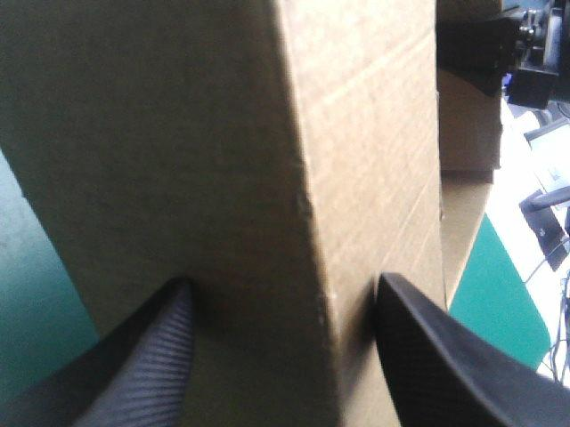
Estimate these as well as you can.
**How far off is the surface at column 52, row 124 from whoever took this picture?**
0.120 m

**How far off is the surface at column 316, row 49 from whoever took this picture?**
0.088 m

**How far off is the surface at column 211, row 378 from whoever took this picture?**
0.134 m

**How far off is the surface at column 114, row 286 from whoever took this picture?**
0.141 m

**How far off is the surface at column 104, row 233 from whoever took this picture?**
0.130 m

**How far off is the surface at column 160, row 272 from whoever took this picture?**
0.123 m

